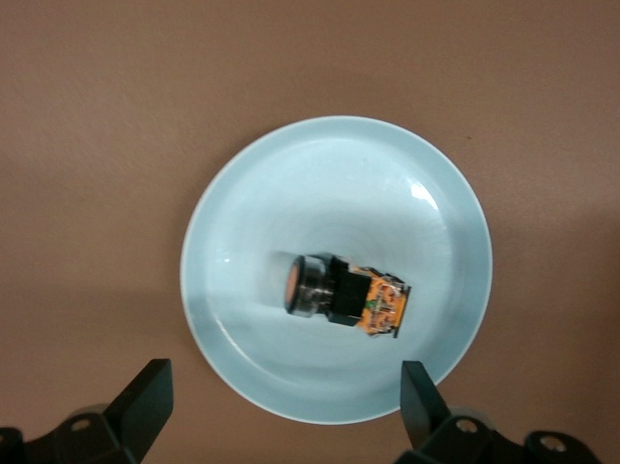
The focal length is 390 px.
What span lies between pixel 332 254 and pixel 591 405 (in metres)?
0.228

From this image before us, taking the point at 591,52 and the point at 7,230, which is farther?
the point at 591,52

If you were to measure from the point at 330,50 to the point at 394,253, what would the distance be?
0.426 ft

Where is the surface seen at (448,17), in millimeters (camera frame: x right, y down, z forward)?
(85, -132, 237)

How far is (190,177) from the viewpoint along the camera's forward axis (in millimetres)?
231

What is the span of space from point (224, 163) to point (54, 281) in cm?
12.3

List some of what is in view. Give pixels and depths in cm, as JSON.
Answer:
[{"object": "switch", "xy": [343, 296], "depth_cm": 21.8}]

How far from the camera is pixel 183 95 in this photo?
0.738ft

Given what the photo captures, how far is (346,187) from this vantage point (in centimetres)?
23.7

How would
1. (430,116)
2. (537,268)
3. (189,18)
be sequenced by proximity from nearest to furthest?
(189,18) < (430,116) < (537,268)

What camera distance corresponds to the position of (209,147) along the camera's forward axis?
0.755 ft

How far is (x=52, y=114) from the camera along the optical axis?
0.218 m

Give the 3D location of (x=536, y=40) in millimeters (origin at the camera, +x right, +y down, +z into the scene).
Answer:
(144, -122, 245)

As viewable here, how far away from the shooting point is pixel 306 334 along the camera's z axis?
0.808ft

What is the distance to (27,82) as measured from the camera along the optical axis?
215 mm

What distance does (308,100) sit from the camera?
23.3 cm

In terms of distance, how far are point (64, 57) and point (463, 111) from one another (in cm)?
23.7

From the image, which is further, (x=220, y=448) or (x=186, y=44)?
(x=220, y=448)
